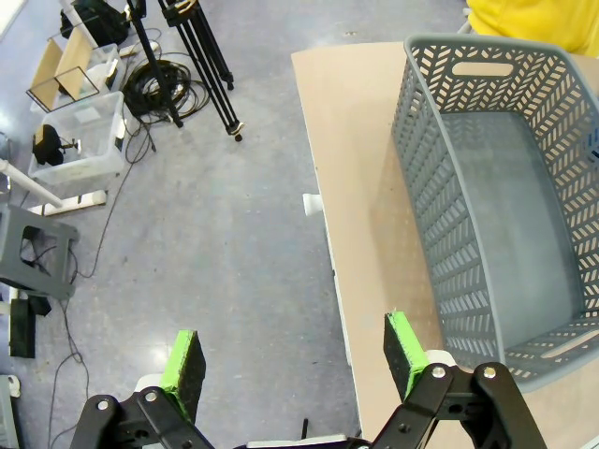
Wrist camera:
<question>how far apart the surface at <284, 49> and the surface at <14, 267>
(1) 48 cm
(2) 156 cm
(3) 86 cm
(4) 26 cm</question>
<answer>(2)</answer>
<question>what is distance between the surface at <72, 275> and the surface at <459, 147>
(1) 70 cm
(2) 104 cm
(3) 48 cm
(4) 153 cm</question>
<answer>(4)</answer>
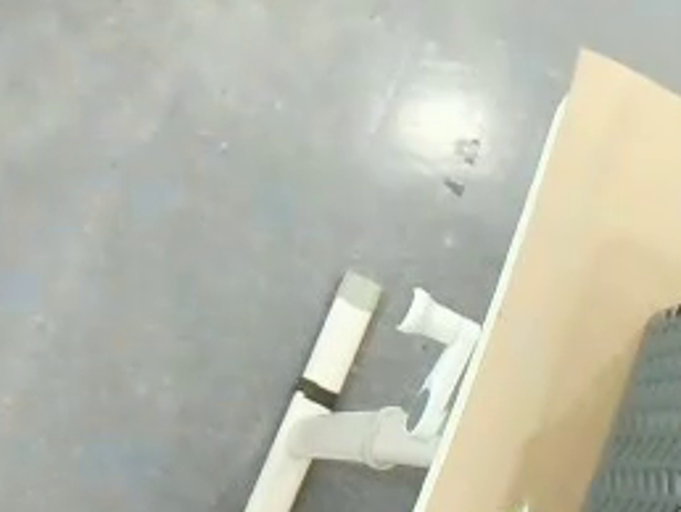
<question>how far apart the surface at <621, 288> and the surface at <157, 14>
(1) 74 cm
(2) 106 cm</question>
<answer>(2)</answer>
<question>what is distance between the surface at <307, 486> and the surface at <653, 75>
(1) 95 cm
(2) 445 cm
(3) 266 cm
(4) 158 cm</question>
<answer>(1)</answer>
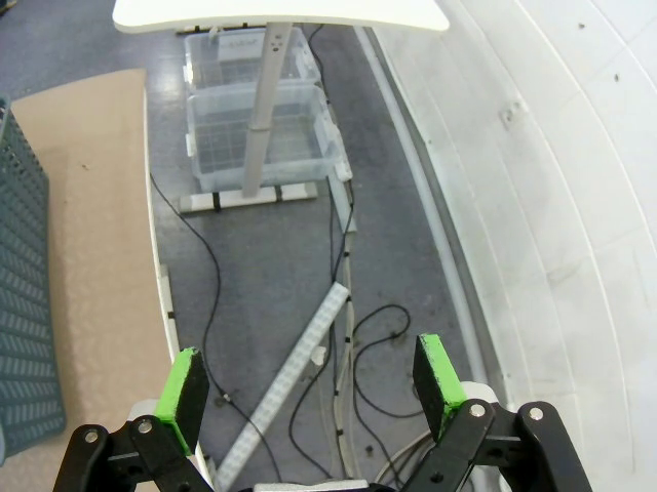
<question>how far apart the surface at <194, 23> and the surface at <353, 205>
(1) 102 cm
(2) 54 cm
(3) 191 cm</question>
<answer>(1)</answer>
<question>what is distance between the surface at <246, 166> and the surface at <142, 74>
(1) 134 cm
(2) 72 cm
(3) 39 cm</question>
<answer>(2)</answer>
